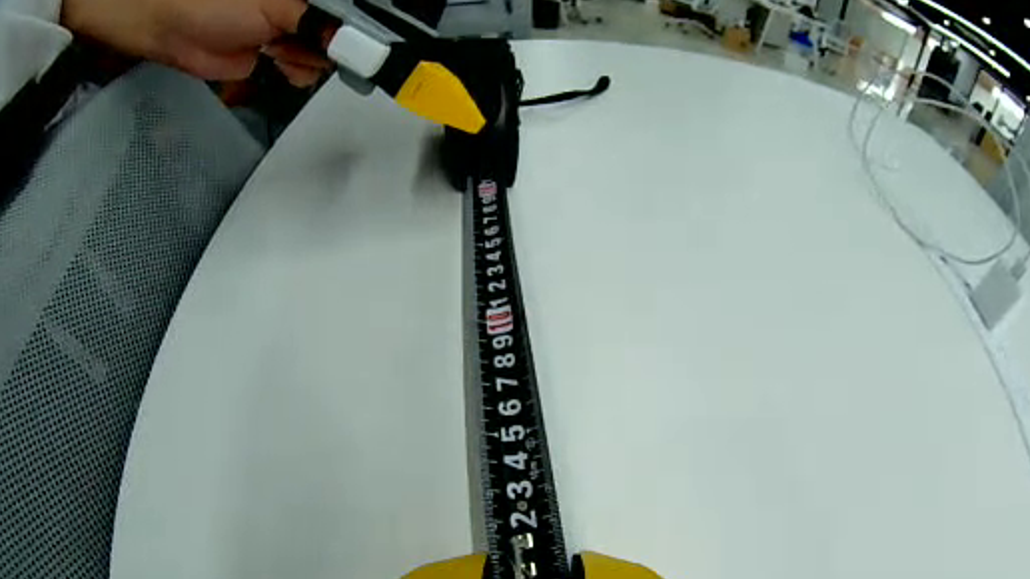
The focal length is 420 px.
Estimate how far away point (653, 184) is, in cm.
25.6
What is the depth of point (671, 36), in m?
2.95
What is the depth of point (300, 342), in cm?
18.0
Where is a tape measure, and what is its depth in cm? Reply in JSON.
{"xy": [517, 486], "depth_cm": 12.2}
